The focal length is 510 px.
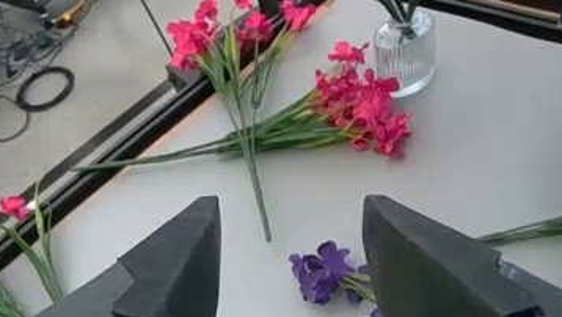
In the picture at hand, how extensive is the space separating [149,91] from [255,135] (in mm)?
1661

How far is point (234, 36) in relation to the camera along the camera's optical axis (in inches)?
23.94

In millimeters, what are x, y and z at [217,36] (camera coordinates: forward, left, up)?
(609, 78, 148)

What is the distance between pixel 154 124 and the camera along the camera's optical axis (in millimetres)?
563

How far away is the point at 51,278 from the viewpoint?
0.464 m

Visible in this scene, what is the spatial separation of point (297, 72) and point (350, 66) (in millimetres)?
75

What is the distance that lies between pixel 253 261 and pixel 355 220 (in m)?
0.095

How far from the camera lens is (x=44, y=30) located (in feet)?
8.494

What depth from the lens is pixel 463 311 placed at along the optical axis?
70 millimetres

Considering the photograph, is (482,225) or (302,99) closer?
(482,225)

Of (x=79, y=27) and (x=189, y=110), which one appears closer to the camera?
(x=189, y=110)

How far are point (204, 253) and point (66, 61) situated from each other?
2554 millimetres

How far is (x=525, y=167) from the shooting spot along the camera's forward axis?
0.449 meters

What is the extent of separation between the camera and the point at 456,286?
71mm

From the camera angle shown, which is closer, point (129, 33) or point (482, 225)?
point (482, 225)

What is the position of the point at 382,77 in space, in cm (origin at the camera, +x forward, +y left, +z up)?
(51.9, -10.1, 8.2)

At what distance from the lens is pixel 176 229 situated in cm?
8.6

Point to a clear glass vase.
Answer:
[405, 49]
